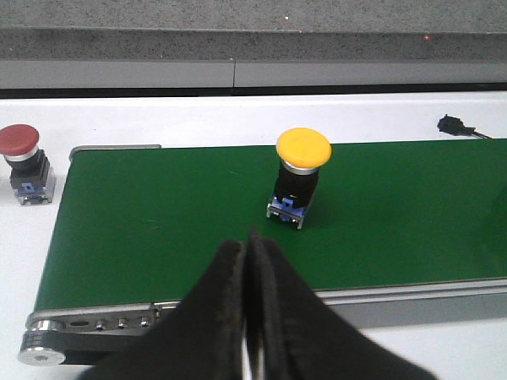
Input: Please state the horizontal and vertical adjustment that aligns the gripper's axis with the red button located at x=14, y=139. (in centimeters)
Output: Left by 19.7 centimeters and down by 2.9 centimeters.
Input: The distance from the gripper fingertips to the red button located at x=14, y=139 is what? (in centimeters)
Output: Around 32.5 centimeters.
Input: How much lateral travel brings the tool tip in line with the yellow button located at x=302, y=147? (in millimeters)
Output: Right by 41 millimeters.
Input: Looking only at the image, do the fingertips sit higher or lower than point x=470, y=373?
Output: Higher.
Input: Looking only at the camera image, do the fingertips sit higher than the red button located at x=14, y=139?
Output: No.
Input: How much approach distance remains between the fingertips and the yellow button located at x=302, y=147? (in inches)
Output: Around 6.9 inches.
